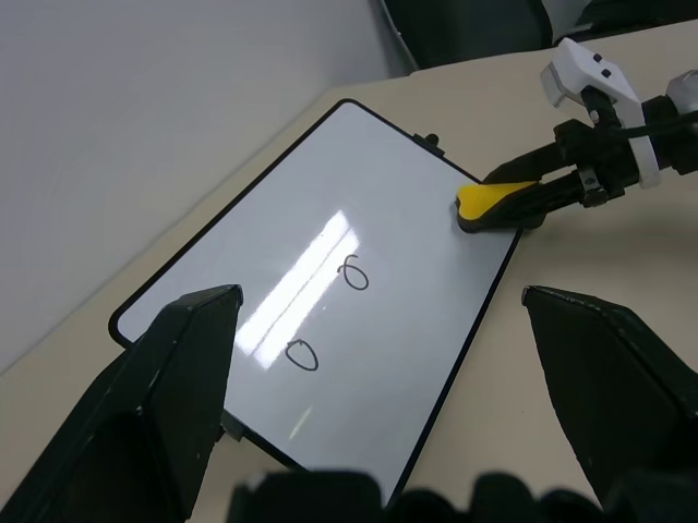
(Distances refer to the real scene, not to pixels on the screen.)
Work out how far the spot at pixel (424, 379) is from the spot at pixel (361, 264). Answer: 3.7 inches
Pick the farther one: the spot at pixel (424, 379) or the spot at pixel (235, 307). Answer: the spot at pixel (424, 379)
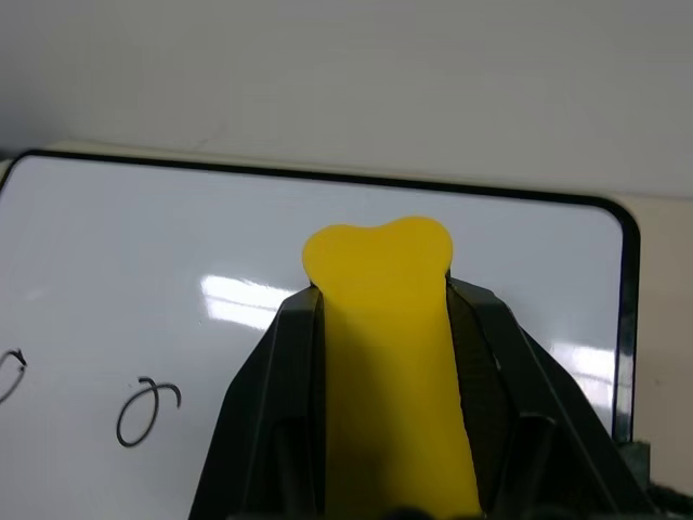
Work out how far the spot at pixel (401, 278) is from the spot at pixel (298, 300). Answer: 1.0 inches
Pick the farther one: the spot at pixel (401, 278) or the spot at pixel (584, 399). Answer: the spot at pixel (401, 278)
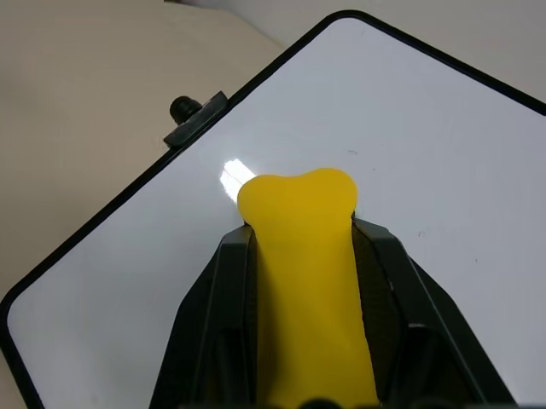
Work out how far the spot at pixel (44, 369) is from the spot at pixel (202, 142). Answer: 3.4 inches
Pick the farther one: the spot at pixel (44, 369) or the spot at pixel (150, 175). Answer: the spot at pixel (150, 175)
